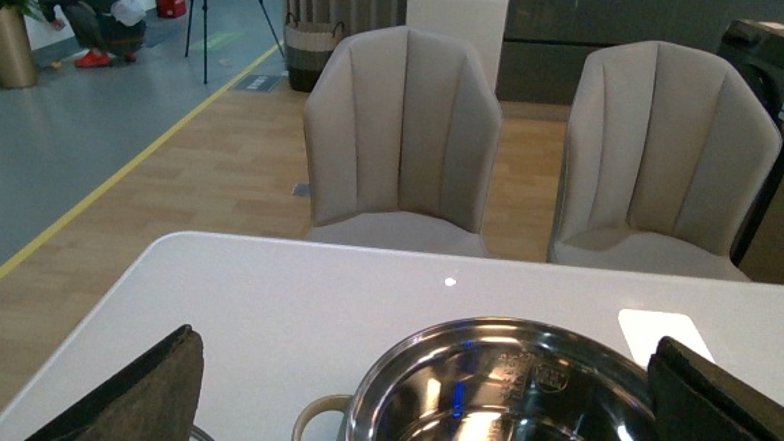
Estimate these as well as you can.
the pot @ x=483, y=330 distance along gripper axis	260 mm
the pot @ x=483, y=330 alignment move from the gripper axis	right: 80 mm; down: 213 mm
